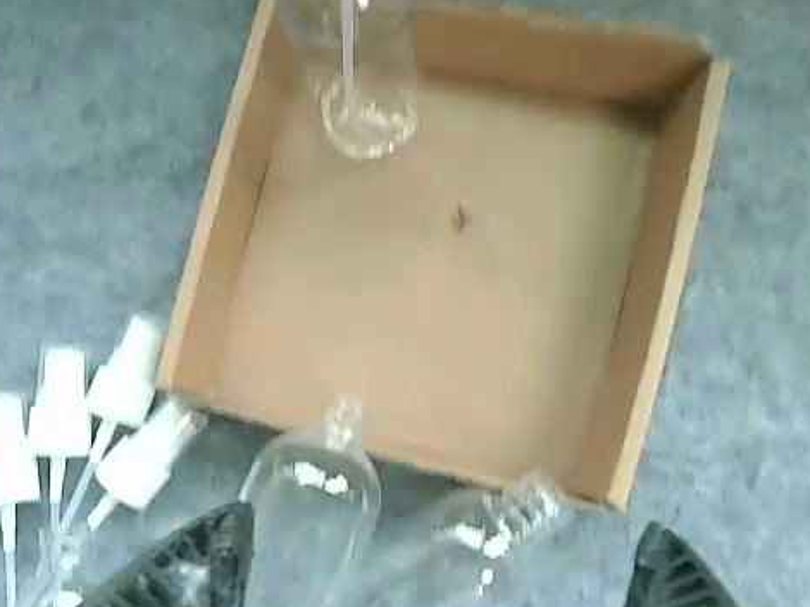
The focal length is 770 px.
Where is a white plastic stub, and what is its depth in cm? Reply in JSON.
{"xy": [121, 395], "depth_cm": 27.7}
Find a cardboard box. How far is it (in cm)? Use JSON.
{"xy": [500, 344], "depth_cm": 27.9}
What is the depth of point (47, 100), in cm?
31.5
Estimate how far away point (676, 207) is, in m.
0.248
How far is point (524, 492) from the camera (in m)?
0.255
